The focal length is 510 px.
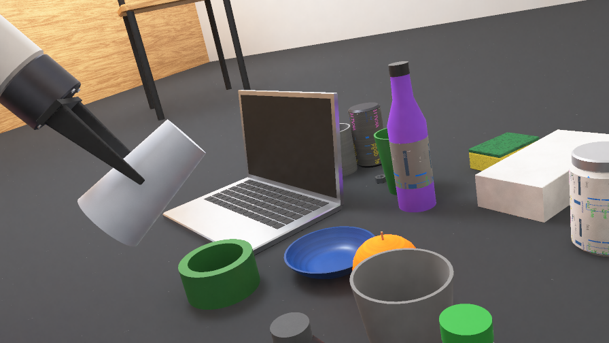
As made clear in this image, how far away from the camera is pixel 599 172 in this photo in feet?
1.845

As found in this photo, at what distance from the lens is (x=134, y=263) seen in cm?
83.3

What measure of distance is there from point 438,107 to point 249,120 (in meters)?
0.596

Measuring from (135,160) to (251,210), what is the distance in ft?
1.493

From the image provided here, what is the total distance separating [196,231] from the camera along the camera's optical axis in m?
0.877

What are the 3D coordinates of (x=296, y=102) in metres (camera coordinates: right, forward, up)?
(-0.015, 0.907, 0.123)

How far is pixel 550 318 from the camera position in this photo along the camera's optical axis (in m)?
0.514

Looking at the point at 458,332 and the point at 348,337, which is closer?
the point at 458,332

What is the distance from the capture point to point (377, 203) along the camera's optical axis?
0.864 m

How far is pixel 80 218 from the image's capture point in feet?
3.607

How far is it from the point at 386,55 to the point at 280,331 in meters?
2.341

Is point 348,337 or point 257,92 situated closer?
point 348,337

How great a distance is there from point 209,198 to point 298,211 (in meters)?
0.236

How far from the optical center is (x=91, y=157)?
1664 millimetres

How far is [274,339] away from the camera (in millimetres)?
373

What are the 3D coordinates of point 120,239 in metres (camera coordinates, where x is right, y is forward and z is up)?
(-0.169, 0.467, -0.063)

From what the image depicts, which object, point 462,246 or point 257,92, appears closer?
point 462,246
